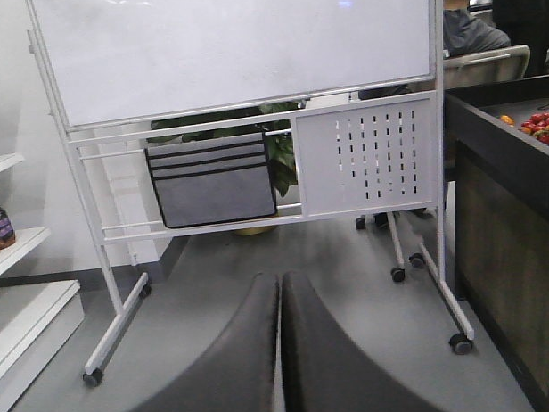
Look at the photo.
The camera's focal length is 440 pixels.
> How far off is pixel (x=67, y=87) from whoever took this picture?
55.4 in.
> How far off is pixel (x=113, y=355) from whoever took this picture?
64.7 in.
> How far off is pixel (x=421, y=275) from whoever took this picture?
72.8 in.
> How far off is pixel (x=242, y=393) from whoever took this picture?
2.6 in.
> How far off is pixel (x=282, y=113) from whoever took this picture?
54.3 in.
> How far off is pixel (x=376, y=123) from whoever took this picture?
54.8 in.
